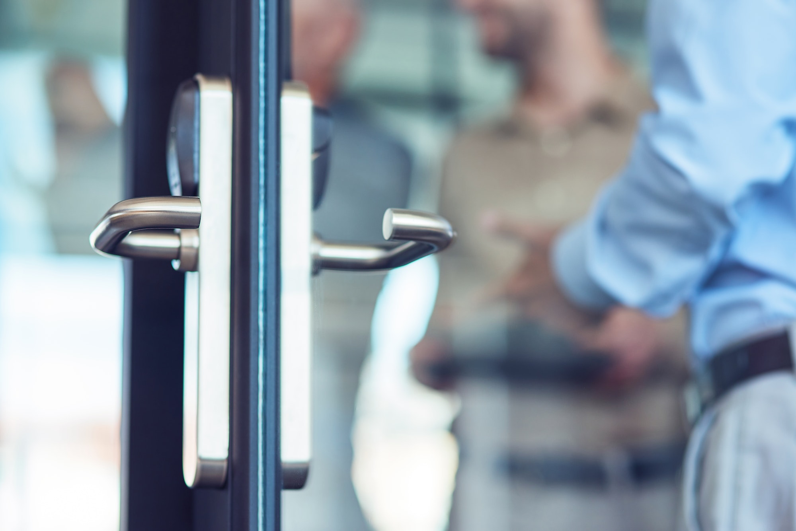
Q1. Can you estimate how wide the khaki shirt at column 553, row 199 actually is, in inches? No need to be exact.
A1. About 20 in.

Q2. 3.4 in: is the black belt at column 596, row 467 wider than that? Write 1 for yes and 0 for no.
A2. 0

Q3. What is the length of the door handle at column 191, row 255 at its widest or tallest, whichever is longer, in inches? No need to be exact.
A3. About 10 in.

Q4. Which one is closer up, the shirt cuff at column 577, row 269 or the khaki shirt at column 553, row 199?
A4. The shirt cuff.

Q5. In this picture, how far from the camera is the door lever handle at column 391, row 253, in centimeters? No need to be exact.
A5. About 92 cm.

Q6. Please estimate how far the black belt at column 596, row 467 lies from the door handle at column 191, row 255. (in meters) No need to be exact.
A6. About 1.14 m.

